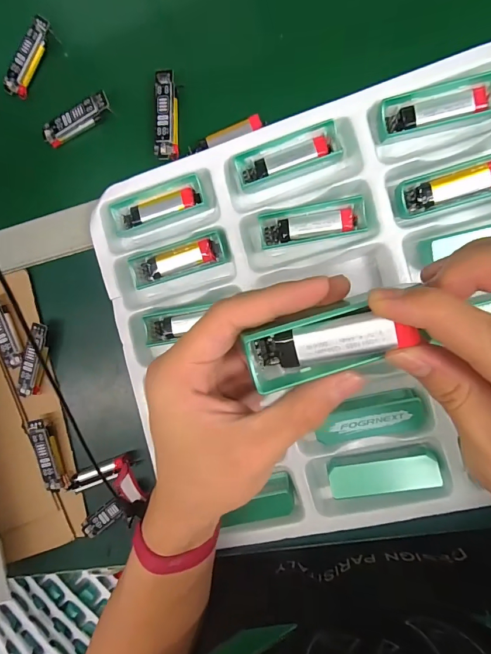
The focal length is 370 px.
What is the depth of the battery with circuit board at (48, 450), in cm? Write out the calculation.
Edges: (37, 419), (59, 491)
True span ≈ 7.0 cm
Apparent span = √((59 - 37)² + (491 - 419)²) = 75 px
Depth = focal length · true span / apparent span = 370 · 7.0 / 75 = 34.5 cm
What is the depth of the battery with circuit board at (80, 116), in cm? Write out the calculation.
Edges: (44, 140), (108, 100)
True span ≈ 6.8 cm
Apparent span = √((108 - 44)² + (140 - 100)²) = 75 px
Depth = focal length · true span / apparent span = 370 · 6.8 / 75 = 33.5 cm
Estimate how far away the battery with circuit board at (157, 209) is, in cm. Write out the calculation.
Edges: (122, 219), (198, 193)
True span ≈ 6.8 cm
Apparent span = √((198 - 122)² + (219 - 193)²) = 80 px
Depth = focal length · true span / apparent span = 370 · 6.8 / 80 = 31.4 cm
